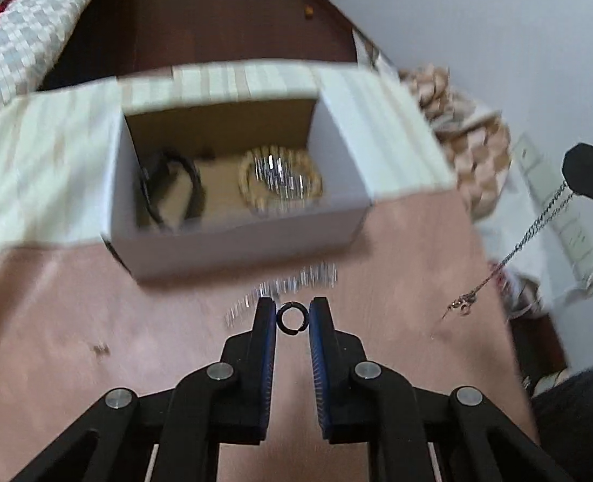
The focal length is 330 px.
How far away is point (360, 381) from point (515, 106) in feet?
2.977

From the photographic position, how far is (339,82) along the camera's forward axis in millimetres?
385

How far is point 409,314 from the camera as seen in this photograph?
25.8 cm

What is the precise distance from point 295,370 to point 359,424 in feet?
0.539

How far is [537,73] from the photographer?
0.576 meters

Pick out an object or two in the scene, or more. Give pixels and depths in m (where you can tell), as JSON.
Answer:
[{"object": "black band", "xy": [172, 189]}, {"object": "small black ring", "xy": [291, 317]}, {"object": "striped cloth", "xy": [34, 156], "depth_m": 0.263}, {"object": "blurred silver chain", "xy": [288, 289]}, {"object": "pink table", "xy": [72, 367], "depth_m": 0.192}, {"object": "open white box", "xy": [234, 240], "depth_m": 0.218}]

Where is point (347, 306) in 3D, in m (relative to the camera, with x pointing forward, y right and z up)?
(0.254, 0.040, -0.051)

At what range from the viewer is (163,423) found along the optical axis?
0.067 meters

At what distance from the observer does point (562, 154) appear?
582mm

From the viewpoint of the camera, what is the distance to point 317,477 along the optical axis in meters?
0.188

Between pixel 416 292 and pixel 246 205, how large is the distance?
164 mm

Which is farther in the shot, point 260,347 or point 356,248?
point 356,248

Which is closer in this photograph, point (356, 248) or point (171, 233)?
point (171, 233)

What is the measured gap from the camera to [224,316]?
23.5 cm

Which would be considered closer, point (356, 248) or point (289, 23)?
point (356, 248)

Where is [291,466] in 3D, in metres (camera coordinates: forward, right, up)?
(0.190, -0.003, -0.156)

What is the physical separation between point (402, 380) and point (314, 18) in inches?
69.84

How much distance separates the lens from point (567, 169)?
0.302 ft
